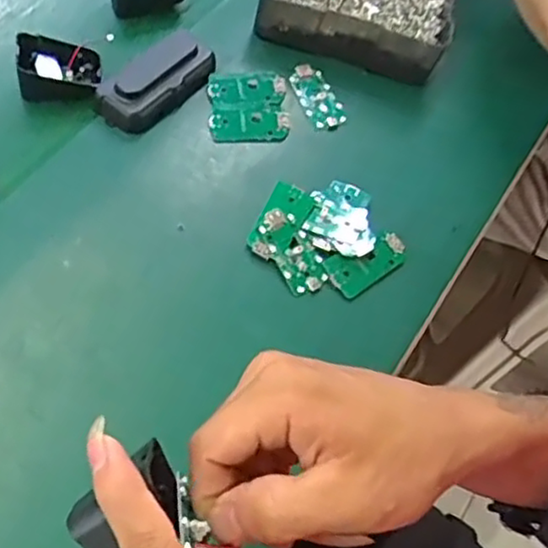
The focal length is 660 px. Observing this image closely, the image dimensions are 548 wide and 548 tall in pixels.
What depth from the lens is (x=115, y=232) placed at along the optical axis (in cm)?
46.9

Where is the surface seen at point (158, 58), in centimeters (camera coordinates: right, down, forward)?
(-10.0, -17.7, 54.0)

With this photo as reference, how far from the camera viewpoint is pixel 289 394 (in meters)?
0.248

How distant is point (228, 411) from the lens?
25.0cm

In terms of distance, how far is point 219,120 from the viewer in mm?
533

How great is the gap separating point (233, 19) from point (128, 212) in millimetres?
232

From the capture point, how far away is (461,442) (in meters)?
0.269

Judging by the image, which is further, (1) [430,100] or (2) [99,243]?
(1) [430,100]

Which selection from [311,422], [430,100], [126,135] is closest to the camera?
[311,422]

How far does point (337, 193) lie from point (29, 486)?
306 mm

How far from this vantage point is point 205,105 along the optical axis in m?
0.539

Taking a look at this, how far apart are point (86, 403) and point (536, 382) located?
43.72 inches

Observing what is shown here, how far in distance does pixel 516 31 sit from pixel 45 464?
53.6 centimetres

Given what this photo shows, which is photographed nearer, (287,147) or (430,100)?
(287,147)

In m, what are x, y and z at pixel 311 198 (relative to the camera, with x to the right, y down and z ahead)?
(0.023, -0.056, 0.509)

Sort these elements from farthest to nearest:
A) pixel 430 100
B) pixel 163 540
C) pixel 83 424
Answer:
pixel 430 100
pixel 83 424
pixel 163 540

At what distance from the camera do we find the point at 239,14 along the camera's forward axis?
59.7 cm

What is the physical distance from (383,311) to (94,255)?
0.209 m

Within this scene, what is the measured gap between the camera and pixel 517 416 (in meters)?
0.300

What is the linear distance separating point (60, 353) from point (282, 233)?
0.182 m

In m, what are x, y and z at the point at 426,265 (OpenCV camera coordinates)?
(0.105, -0.005, 0.502)

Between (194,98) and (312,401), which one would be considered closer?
(312,401)

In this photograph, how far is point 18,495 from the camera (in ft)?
1.236
